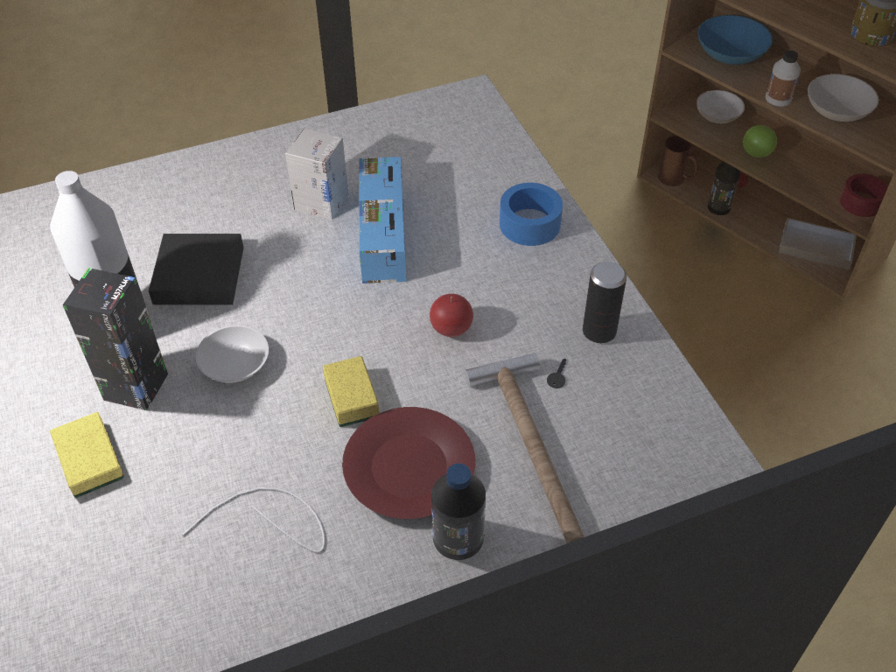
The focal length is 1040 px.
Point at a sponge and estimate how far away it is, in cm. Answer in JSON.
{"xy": [86, 454], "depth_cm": 144.4}
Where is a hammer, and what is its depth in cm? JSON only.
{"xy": [529, 433], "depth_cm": 146.9}
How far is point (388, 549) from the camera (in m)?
1.381
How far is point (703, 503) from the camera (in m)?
1.022
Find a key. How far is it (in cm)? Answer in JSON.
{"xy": [557, 377], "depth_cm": 156.1}
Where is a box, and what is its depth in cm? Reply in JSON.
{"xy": [381, 220], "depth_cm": 168.4}
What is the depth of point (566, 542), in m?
1.371
